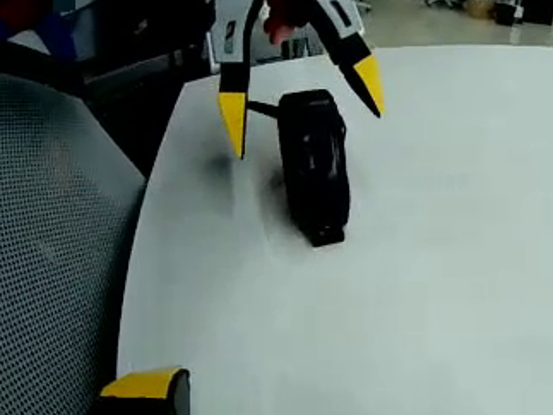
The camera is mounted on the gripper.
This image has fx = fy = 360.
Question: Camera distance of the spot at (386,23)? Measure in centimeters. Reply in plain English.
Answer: The range from the camera to the spot at (386,23) is 341.3 centimeters.

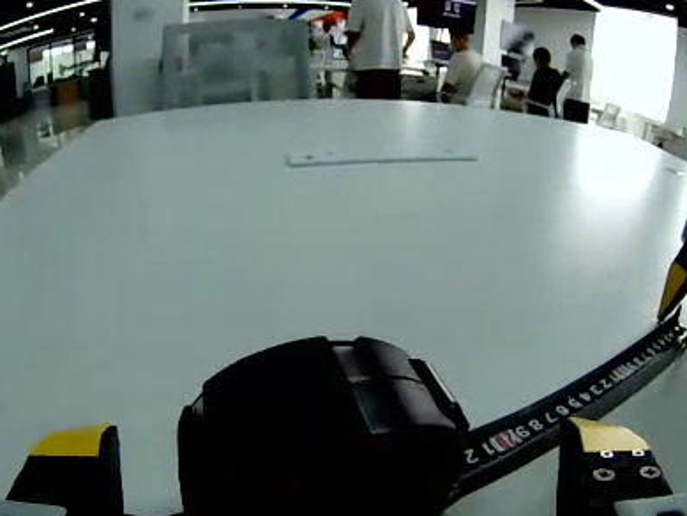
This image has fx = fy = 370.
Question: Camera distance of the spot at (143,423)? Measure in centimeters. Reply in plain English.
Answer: The range from the camera to the spot at (143,423) is 15.0 centimeters.

